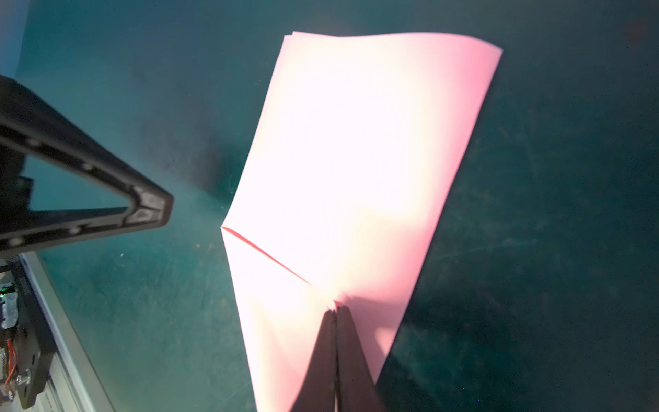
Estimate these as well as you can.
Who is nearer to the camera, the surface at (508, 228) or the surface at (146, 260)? The surface at (508, 228).
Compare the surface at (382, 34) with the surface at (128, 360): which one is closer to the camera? The surface at (382, 34).
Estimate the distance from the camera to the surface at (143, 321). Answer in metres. About 0.16 meters.
